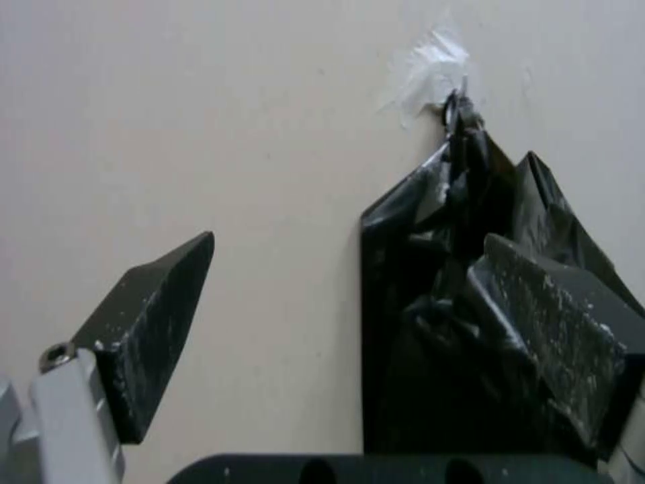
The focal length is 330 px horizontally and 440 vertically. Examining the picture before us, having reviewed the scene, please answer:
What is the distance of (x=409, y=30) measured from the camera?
0.431m

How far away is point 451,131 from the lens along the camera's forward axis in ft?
1.329

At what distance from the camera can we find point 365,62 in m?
0.416

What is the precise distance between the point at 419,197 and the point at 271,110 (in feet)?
0.628

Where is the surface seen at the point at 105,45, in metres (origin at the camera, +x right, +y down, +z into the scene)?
(-0.220, -0.152, 0.329)

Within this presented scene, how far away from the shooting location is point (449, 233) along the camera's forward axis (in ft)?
1.249

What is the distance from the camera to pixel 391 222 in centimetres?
38.2

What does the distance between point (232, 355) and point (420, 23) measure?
0.403 m

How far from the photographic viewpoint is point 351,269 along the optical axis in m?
0.423

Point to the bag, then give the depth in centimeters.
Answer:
[430, 323], 37.4 centimeters

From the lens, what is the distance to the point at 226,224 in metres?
0.381

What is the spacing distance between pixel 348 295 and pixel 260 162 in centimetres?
16.6

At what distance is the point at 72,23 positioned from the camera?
0.319 meters

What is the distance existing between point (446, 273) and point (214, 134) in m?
0.291

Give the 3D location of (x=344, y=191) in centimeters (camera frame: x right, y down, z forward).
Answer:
(2.8, -5.0, 41.8)
